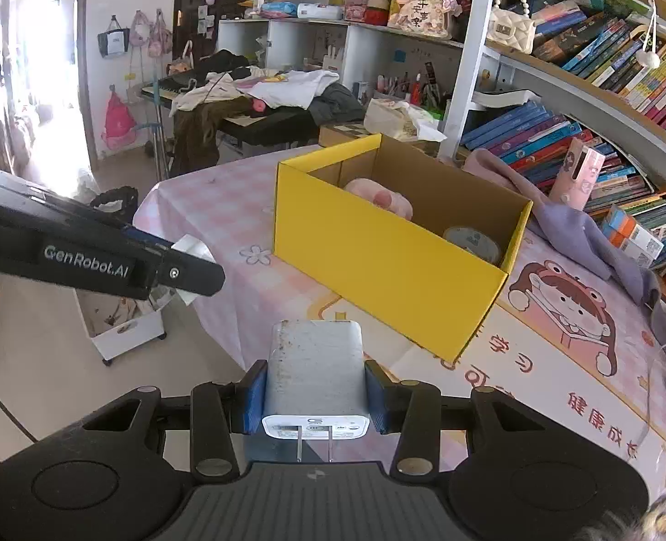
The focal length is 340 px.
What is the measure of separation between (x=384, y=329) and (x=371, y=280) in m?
0.05

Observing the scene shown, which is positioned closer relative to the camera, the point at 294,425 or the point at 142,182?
the point at 294,425

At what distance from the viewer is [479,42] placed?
0.57 meters

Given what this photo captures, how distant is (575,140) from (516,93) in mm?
168

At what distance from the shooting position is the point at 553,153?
61.1 cm

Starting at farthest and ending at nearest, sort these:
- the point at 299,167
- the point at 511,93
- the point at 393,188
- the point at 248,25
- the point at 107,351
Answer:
the point at 248,25 > the point at 107,351 > the point at 511,93 > the point at 393,188 > the point at 299,167

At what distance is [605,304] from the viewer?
451 mm

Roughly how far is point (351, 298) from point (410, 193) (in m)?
0.21

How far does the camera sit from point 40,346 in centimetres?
97.4

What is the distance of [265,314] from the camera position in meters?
0.35

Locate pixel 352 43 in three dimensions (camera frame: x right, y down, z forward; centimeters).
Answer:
(6.9, -69.2, 87.1)

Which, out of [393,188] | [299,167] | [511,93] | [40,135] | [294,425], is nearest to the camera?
[294,425]

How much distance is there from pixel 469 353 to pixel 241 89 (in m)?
0.90

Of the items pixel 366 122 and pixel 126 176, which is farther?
pixel 126 176

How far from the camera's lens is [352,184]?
41.7 centimetres

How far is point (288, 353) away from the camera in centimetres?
12.9

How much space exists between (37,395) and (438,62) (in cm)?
179.8

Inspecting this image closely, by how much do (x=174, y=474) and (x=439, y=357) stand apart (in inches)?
12.15

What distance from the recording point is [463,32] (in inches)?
25.26

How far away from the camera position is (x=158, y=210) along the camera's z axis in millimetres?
518

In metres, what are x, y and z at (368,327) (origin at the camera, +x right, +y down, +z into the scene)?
(0.036, 0.057, 0.337)

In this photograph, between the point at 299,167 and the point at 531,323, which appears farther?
the point at 531,323

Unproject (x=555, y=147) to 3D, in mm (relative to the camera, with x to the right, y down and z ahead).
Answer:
(507, -282, 618)
